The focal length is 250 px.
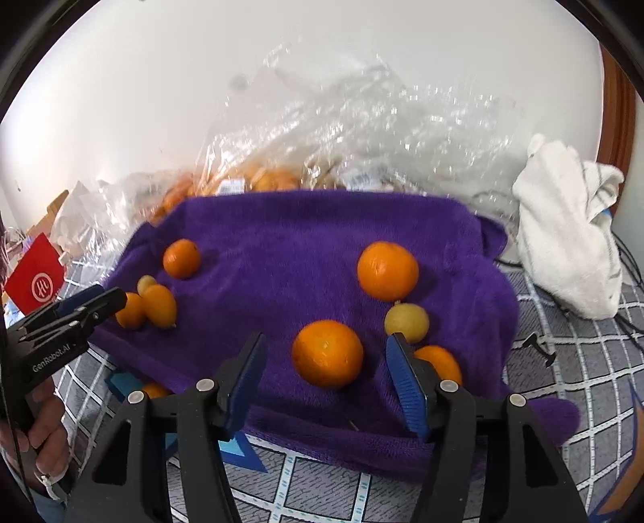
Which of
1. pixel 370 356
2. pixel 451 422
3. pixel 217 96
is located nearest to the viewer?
pixel 451 422

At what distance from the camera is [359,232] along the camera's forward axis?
22.8 centimetres

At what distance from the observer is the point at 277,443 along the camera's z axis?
0.106 meters

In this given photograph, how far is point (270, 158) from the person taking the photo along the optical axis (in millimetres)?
312

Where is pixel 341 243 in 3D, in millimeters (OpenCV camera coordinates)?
(13, -27, 223)

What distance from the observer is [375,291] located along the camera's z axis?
16.0 cm

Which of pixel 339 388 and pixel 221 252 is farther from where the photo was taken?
pixel 221 252

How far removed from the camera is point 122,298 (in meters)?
0.152

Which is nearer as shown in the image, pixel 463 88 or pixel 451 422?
pixel 451 422

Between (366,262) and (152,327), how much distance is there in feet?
0.626

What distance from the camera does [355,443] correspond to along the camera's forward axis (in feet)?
0.285

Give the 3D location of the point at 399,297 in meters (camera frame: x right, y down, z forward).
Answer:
(0.048, 0.015, 0.157)

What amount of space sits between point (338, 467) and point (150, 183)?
44.3cm

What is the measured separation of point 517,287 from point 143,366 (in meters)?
0.282

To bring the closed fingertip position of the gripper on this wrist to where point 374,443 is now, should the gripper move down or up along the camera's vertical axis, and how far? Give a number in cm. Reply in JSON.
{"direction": "down", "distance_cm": 3.5}

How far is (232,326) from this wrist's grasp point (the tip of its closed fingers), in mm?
85

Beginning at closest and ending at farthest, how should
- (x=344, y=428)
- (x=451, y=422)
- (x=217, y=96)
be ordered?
(x=451, y=422) → (x=344, y=428) → (x=217, y=96)

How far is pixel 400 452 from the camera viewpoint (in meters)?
0.080

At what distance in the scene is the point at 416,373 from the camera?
0.256 ft

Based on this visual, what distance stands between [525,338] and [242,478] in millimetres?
205

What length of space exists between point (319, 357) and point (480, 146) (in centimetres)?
29.9

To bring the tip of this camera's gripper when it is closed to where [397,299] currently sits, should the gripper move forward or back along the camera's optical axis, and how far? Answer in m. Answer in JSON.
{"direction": "forward", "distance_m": 0.031}

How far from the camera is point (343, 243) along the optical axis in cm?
22.3

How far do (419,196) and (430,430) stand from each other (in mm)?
200

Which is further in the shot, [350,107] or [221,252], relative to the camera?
[350,107]

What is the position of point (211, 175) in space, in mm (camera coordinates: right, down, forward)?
(-172, -147, 322)

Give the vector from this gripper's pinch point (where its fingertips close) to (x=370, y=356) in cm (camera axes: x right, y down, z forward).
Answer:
(2.6, 1.4, 1.6)
